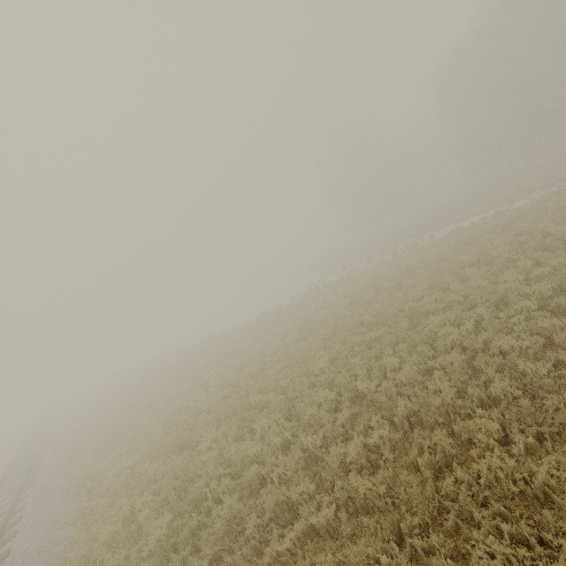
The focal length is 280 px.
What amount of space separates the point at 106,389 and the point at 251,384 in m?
30.3

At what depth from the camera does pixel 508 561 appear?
345 centimetres

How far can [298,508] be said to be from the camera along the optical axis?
232 inches

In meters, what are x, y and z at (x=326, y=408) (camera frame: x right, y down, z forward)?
(1.23, 3.52, 7.96)

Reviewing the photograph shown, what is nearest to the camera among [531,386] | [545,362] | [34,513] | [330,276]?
[531,386]

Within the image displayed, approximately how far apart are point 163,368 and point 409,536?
27318mm

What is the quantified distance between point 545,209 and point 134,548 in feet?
72.3

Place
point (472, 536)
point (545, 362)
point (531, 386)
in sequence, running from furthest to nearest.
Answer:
1. point (545, 362)
2. point (531, 386)
3. point (472, 536)

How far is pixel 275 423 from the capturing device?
28.6 feet

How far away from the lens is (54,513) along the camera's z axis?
9.97 meters

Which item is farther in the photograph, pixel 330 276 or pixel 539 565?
pixel 330 276

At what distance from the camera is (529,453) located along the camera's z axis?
465cm

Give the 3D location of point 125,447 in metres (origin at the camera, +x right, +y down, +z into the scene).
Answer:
(-7.22, 7.50, 12.95)

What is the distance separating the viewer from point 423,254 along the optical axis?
1848 centimetres

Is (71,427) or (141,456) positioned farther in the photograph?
(71,427)

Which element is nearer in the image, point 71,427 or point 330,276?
point 71,427

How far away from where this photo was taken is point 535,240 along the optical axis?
38.0 ft

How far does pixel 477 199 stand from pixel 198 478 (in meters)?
31.6

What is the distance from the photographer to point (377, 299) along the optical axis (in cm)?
1461
